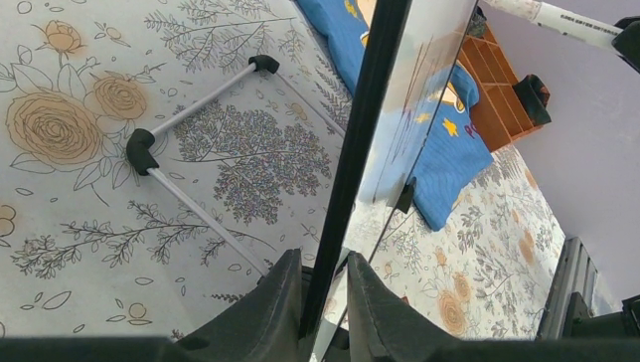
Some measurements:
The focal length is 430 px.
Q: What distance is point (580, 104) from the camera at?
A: About 29.7 inches
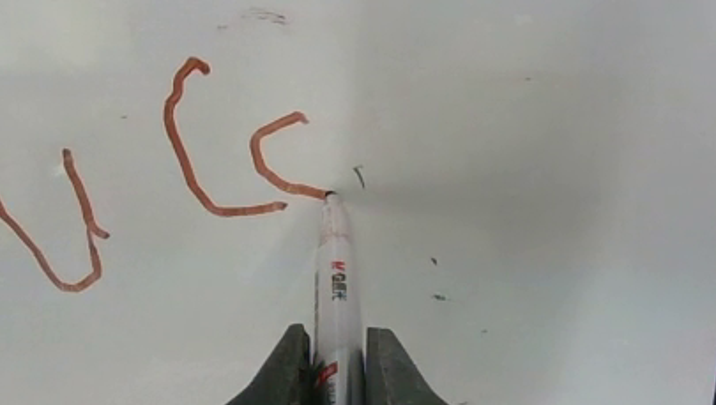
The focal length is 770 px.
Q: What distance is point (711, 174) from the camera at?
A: About 7.9 inches
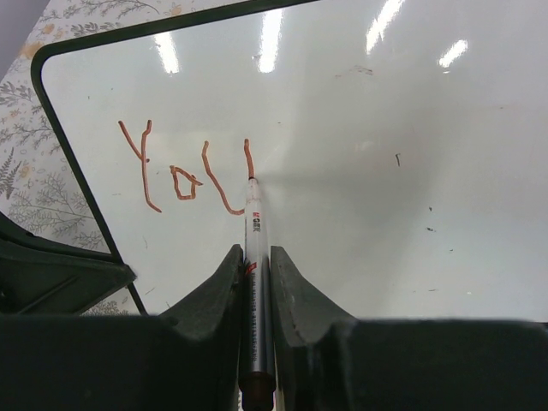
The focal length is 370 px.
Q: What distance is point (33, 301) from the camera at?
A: About 9.4 inches
